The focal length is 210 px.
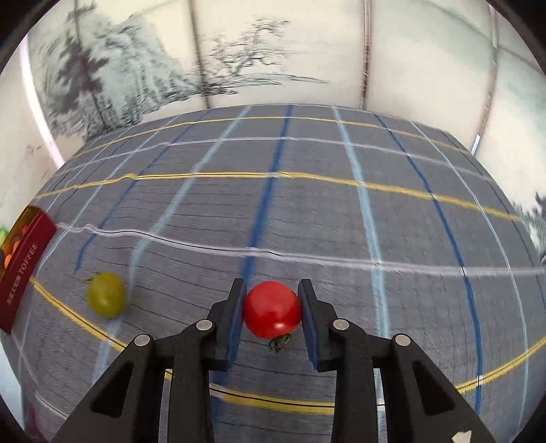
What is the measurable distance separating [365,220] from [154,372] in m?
0.20

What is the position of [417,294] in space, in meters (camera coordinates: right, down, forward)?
(0.119, 0.052, 0.136)

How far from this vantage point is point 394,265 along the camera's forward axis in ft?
0.51

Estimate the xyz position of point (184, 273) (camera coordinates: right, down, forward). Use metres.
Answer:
(-0.072, 0.035, 0.162)

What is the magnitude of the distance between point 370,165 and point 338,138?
88 millimetres

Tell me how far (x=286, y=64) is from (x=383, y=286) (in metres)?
0.60

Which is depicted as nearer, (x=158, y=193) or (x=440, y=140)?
(x=158, y=193)

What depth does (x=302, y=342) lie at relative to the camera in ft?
0.40

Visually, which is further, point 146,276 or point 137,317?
point 146,276

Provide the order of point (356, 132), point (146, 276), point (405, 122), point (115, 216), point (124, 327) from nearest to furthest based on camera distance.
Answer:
point (124, 327) → point (146, 276) → point (115, 216) → point (356, 132) → point (405, 122)

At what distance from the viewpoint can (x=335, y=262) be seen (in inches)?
6.34

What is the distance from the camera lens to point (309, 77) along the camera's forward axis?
18.66 inches

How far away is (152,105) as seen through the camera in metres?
0.57

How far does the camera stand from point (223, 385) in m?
0.10

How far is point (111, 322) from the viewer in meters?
0.13

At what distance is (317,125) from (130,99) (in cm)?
70.6

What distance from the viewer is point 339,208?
0.659 ft

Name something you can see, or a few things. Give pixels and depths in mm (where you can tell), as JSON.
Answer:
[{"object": "box", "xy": [26, 269]}, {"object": "yellow-green tomato", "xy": [106, 299], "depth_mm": 122}, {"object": "red tomato", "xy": [272, 309], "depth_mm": 93}, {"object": "grey tablecloth", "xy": [307, 211], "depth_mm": 199}]
